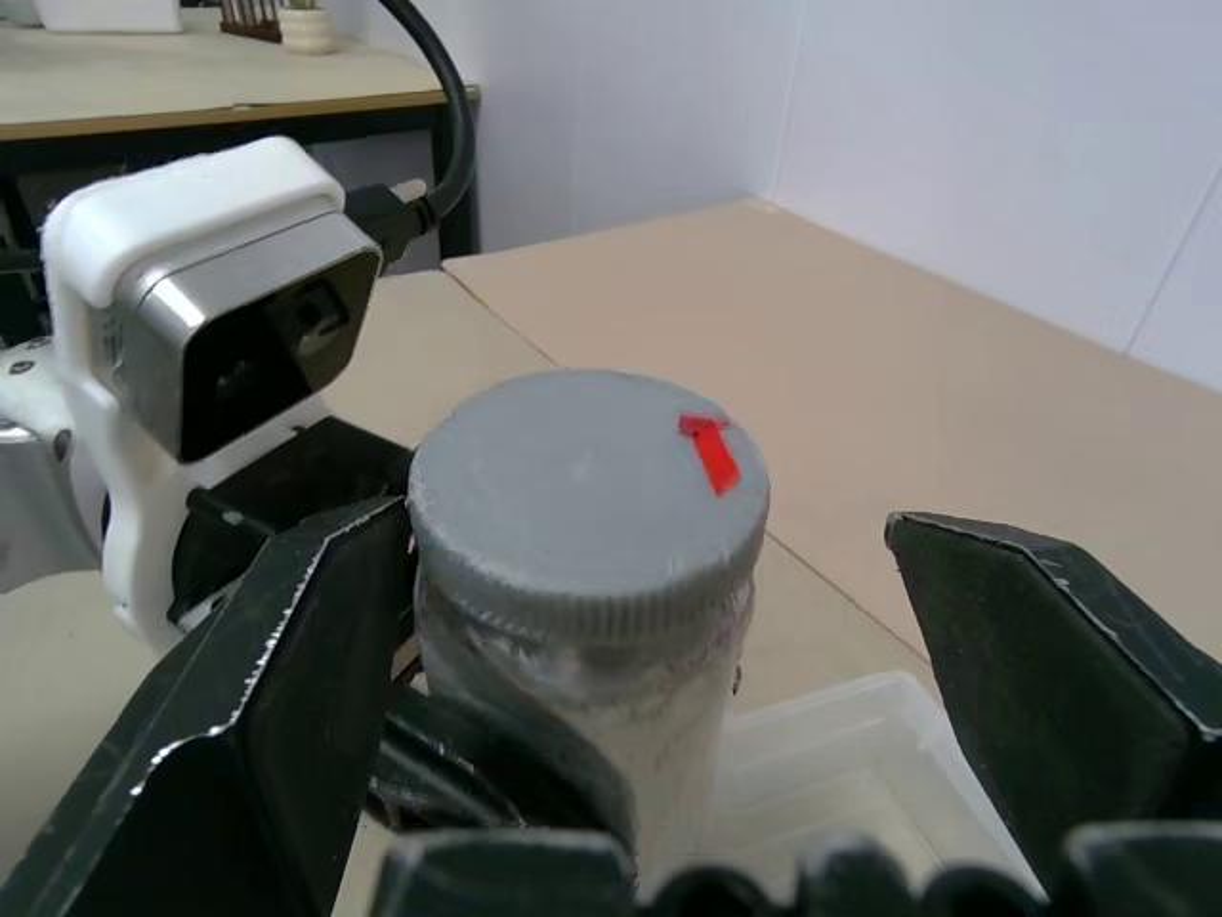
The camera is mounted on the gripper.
depth of the lid (cm) ... 8.9
required jaw opening for the lid (cm) ... 4.4
the red strip depth value (cm) ... 9.6
